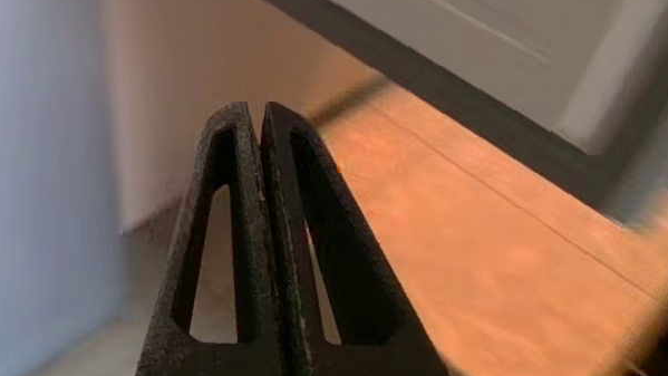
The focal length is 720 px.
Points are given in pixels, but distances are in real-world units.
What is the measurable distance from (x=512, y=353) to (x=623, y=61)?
3.315ft

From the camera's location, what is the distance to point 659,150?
0.355 meters

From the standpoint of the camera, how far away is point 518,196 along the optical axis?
5.039ft

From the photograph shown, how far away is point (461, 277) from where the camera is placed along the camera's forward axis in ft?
4.505

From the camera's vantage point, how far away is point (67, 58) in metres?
0.763

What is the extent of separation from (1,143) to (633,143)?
0.645 metres

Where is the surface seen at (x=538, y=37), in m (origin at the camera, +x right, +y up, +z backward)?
(0.095, 0.073, -0.363)

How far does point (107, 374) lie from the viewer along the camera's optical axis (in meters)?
1.128

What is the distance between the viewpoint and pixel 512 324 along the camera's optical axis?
52.06 inches

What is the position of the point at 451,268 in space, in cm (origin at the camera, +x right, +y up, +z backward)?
(20.5, -14.5, -138.6)

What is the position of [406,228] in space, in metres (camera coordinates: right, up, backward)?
(0.131, -0.076, -1.437)

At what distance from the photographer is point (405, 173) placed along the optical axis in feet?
5.039

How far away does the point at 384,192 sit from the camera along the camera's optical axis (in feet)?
4.879

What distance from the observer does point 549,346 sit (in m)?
1.302

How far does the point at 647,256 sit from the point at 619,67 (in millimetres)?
1220
